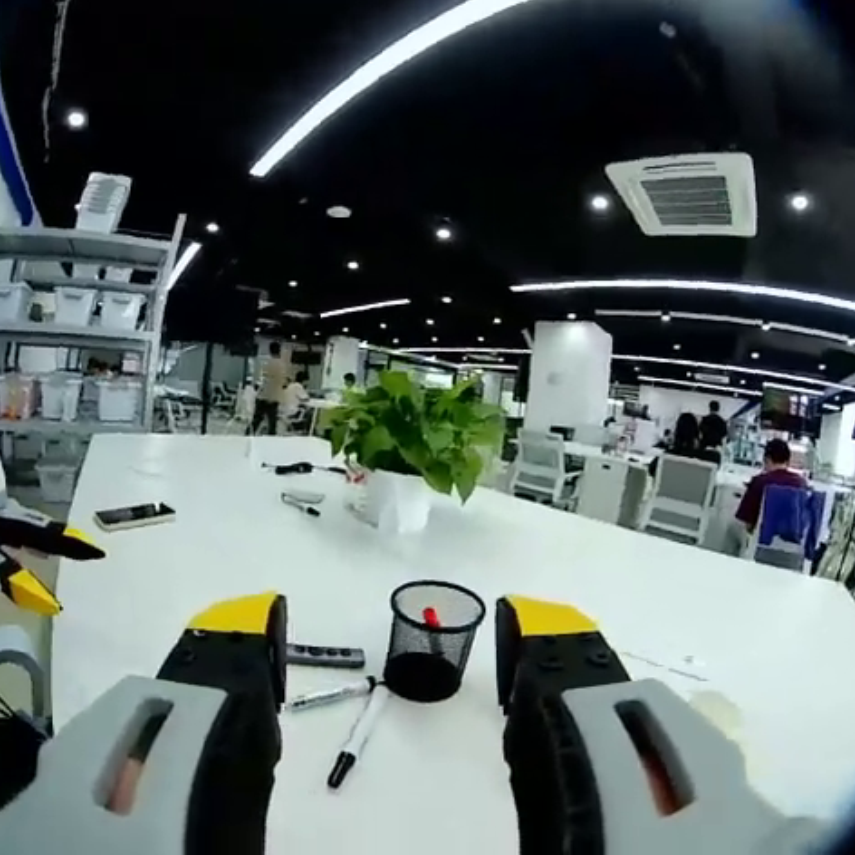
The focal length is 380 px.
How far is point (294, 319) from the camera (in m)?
5.446
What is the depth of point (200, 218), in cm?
336.5
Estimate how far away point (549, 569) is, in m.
0.635
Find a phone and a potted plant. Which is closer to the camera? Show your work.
Phone: pixel (142, 515), depth ≈ 60.5 cm
Potted plant: pixel (415, 437), depth ≈ 70.9 cm
Depths: 60.5 < 70.9
Closer to the camera: phone
